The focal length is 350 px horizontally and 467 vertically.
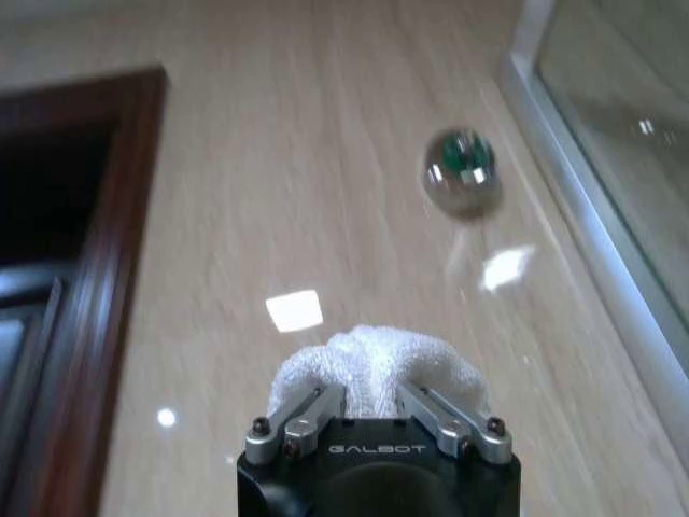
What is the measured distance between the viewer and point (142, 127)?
49.6 cm

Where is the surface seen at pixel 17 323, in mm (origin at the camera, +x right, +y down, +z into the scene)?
(-435, 57, 459)

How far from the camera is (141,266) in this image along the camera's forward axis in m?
0.406

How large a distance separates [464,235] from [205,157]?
34.9 cm

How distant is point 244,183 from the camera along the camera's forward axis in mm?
458

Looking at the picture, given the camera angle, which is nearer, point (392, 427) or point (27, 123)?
point (392, 427)

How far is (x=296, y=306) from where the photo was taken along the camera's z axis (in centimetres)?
37.2

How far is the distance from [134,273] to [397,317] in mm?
298

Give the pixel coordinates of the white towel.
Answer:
[371, 363]

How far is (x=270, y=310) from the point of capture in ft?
1.222

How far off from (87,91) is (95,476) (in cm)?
45.1

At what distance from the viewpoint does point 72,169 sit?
0.523m

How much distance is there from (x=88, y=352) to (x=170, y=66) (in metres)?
0.390

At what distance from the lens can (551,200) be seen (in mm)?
406

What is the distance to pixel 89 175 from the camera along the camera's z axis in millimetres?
524

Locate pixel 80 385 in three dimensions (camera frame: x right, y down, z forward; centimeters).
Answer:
(-25.6, 8.5, 33.2)

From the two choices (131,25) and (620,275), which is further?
(131,25)
